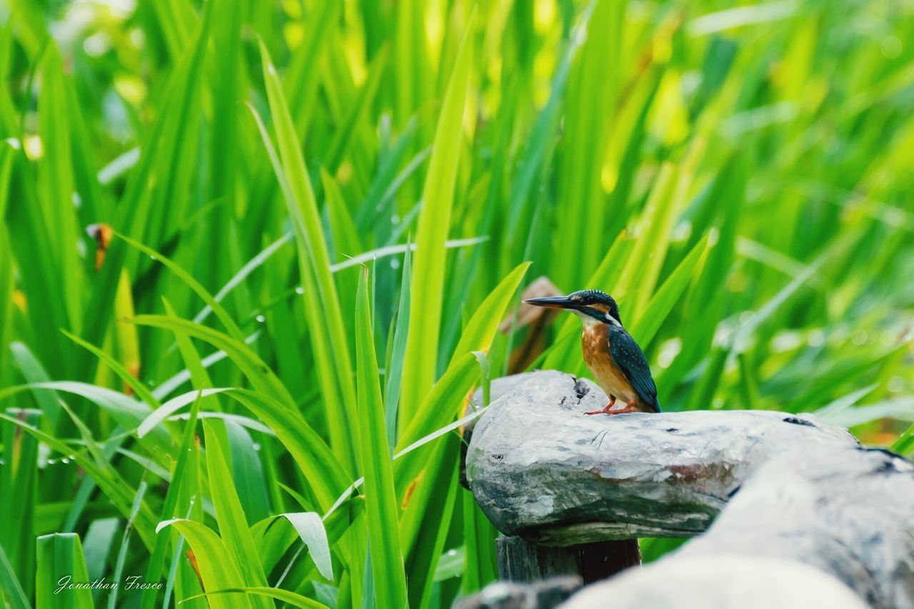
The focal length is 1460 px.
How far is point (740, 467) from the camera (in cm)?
126.3
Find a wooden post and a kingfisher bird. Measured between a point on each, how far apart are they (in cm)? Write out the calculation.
Wooden post: at (563, 559), depth ≈ 148.4 cm
Kingfisher bird: at (610, 351), depth ≈ 153.5 cm
Difference across the image ≈ 21.6 cm
Depth difference = 153.5 − 148.4 = 5.1 cm
Straight-line distance = √(difference across the image² + depth difference²) = √(21.6² + 5.1²) = 22.2 cm
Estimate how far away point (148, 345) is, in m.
2.04
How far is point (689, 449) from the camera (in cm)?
128.2
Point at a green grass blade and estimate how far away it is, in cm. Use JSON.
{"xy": [313, 274], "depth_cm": 168.2}
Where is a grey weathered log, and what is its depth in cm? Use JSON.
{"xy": [617, 461], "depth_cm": 130.0}
